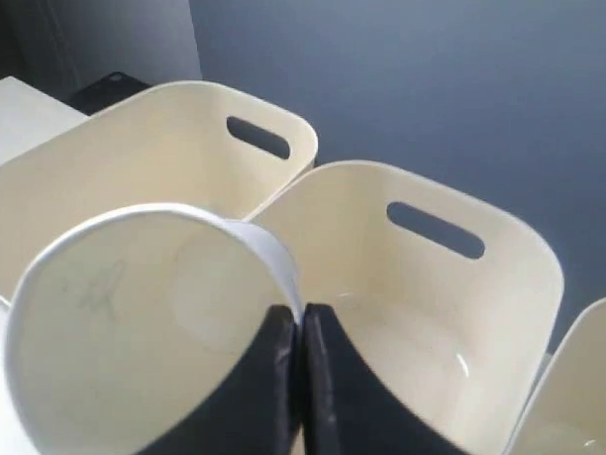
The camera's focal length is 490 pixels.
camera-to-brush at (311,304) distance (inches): Not in this picture.
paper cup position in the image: (138,328)
